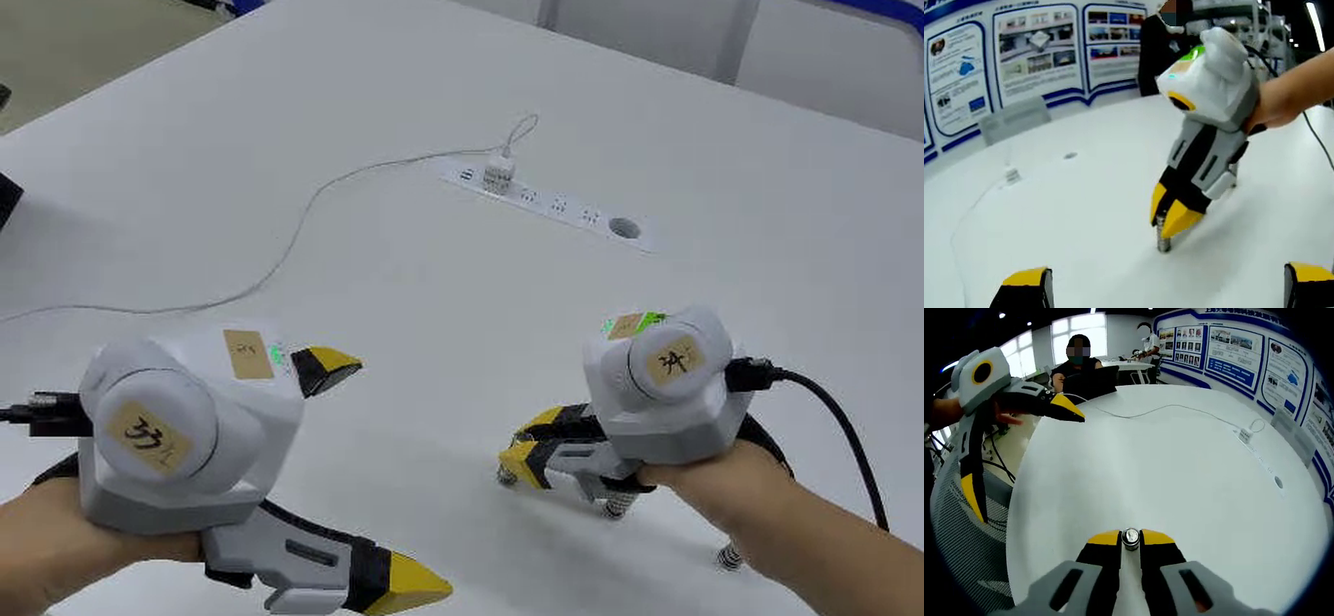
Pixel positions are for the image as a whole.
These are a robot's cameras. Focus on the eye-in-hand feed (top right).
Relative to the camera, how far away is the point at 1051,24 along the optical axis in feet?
5.926

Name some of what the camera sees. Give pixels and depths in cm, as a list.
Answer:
- pin (1165, 243): 22.2 cm

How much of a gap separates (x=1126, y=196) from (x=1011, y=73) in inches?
80.39

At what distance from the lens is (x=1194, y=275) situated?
189 millimetres

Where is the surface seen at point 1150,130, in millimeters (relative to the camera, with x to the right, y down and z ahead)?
(69, -75, 667)

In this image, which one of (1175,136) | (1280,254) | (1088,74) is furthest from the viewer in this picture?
(1088,74)

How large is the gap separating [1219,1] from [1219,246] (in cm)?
275.9

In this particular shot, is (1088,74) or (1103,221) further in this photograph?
(1088,74)

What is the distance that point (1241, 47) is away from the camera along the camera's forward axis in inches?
5.06

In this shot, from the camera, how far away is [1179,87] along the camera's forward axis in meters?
0.155

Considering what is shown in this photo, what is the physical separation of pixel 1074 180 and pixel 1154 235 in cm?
23.3

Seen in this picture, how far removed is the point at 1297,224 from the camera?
209 millimetres

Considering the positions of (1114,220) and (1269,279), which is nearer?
(1269,279)

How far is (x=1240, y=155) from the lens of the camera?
16.7 cm

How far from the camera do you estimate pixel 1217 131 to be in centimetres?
18.1

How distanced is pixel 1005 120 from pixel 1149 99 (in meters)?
0.853

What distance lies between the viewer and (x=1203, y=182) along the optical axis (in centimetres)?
17.7

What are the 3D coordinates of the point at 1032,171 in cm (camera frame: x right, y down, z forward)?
(-25.9, 3.9, 50.6)
